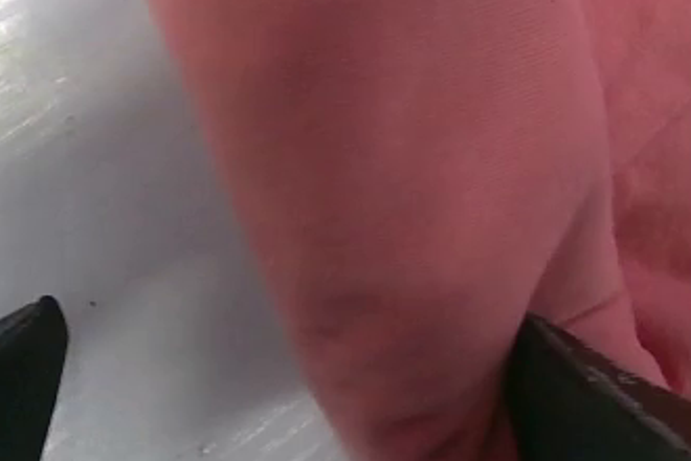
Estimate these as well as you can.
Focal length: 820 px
In the left-right direction, the cloth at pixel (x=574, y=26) is displaced from the claw by 4.6 cm right.
The remaining forward travel before the fingers are even with the cloth is 2.5 cm.
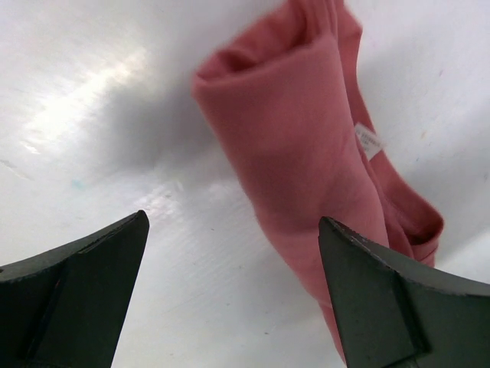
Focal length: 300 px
In the left-right direction, the cloth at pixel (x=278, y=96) is displaced from the claw by 2.0 cm right.
The remaining forward travel before the fingers are even with the cloth is 3.2 cm.
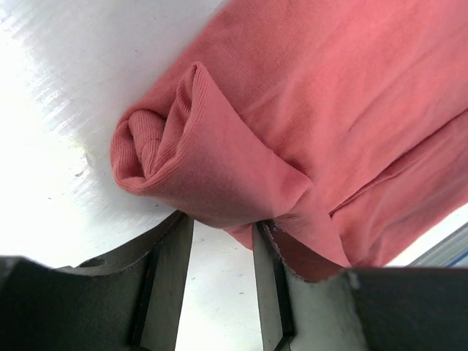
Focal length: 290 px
In the left-right direction, the cloth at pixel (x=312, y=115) is displaced from the claw by 4.3 cm right.
The remaining forward travel before the fingers are even with the cloth is 2.8 cm.
